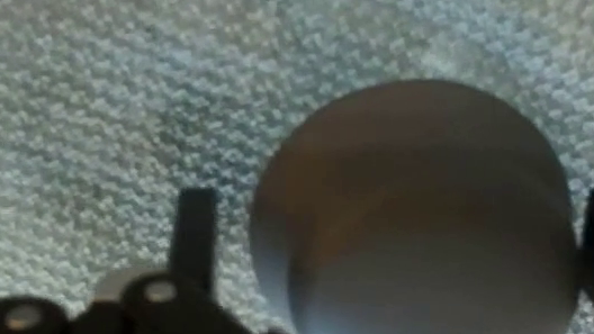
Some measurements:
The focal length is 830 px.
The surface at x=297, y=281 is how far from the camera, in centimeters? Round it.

15 cm

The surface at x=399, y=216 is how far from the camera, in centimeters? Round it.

14 cm

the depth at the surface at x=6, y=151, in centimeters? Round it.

19 cm

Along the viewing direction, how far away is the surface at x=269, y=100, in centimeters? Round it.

19 cm

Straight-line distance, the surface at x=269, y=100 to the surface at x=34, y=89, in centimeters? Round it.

5 cm

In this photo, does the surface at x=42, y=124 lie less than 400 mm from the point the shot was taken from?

yes

